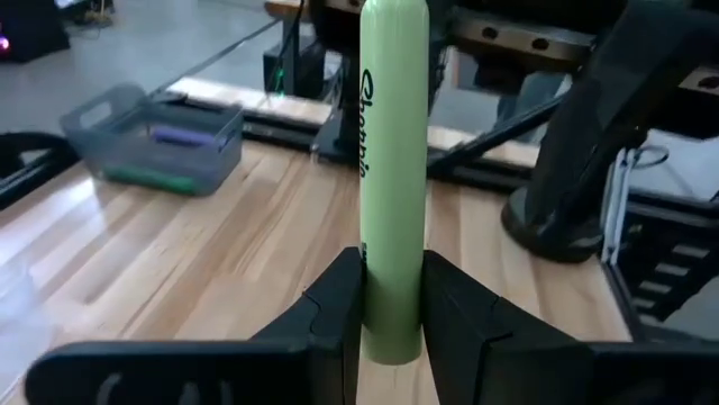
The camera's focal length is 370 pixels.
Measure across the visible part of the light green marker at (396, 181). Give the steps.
True size ≈ 1.6 cm
Opposite edges: (360, 181), (424, 182)
Apparent size = √((424 - 360)² + (182 - 181)²) = 64 px
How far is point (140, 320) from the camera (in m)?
0.34
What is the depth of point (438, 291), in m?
0.08
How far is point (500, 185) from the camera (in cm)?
56.1
